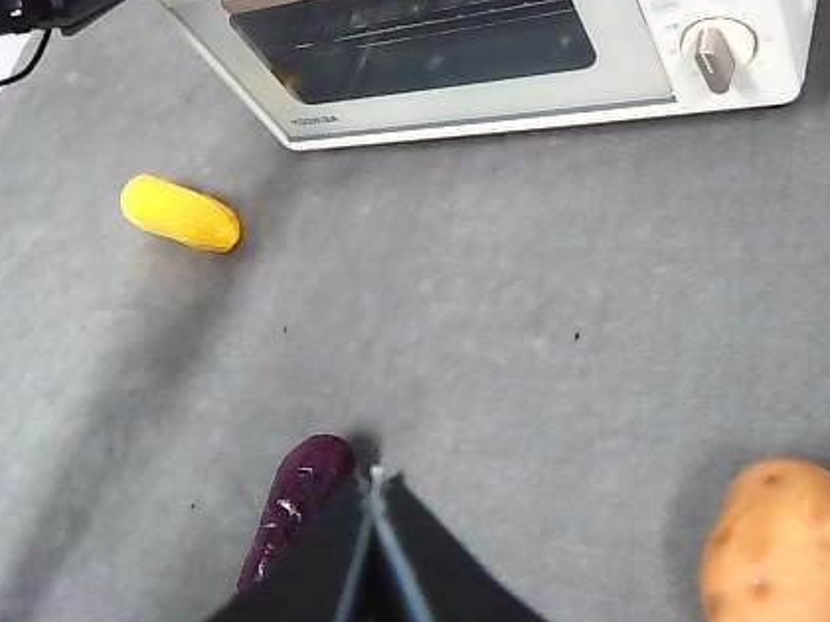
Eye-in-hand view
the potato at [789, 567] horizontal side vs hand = right
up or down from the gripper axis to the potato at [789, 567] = down
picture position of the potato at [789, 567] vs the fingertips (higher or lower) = lower
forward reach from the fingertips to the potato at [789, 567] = 18 centimetres
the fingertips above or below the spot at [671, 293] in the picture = below
